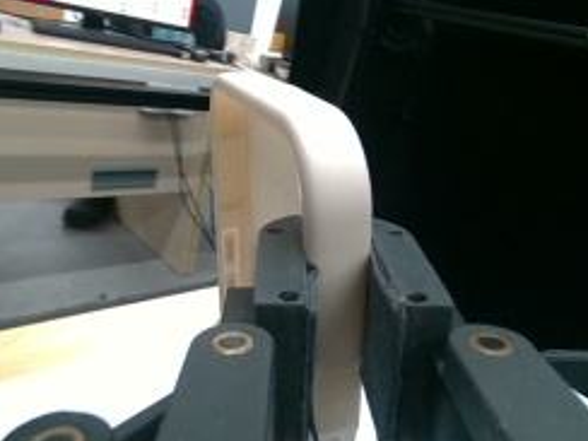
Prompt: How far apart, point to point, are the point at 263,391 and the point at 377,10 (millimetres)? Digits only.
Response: 1527

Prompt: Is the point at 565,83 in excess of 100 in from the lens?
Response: no

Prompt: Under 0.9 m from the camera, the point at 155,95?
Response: no

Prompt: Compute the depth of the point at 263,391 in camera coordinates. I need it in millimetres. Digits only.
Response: 61

